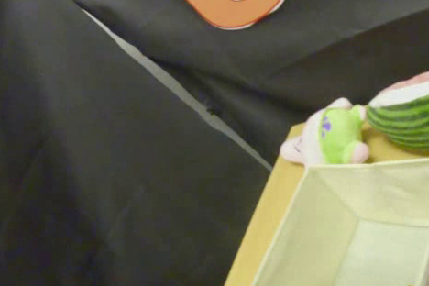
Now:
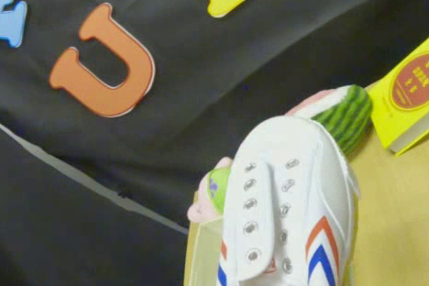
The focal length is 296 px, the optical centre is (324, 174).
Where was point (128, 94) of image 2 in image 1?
[252, 9]
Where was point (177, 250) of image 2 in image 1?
[252, 181]
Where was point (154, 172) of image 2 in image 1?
[254, 95]
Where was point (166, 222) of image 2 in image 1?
[248, 148]
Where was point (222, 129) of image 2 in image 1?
[346, 68]
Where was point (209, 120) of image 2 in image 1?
[340, 56]
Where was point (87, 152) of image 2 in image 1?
[186, 62]
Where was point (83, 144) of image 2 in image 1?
[184, 53]
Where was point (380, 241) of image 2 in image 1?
out of view
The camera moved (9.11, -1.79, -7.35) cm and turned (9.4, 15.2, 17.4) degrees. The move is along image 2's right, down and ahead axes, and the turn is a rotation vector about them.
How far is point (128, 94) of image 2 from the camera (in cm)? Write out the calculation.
In image 1: (252, 9)
Lens distortion: too large to triangulate
Depth ~ 63.3 cm
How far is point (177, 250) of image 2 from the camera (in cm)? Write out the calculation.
In image 1: (252, 181)
Lens distortion: too large to triangulate
Depth ~ 102.0 cm
